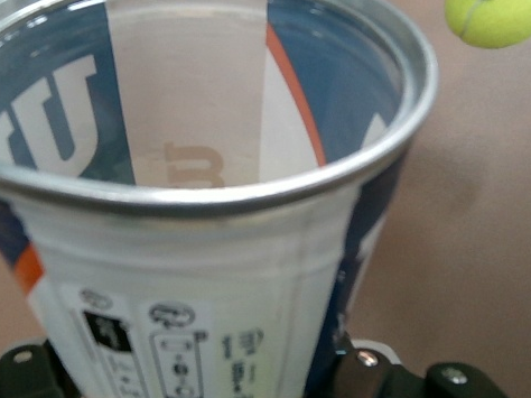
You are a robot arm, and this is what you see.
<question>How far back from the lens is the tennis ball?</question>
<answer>Around 316 mm.</answer>
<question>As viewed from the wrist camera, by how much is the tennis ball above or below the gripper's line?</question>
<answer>Up 151 mm.</answer>
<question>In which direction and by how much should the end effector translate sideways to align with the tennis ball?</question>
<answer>Right 197 mm.</answer>
